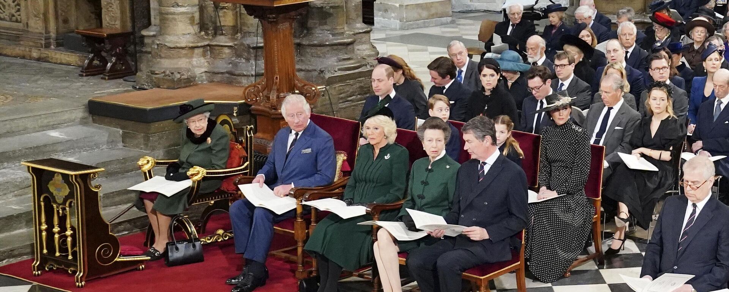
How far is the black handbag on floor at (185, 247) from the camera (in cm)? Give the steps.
Edge pixels: (180, 214), (180, 265)
Real span ≈ 33.6 cm
Span in the image = 265 - 214 = 51 px
Focal length ≈ 920 px
Depth = focal length × real span / span in the image = 920 × 33.6 / 51 = 606.1 cm
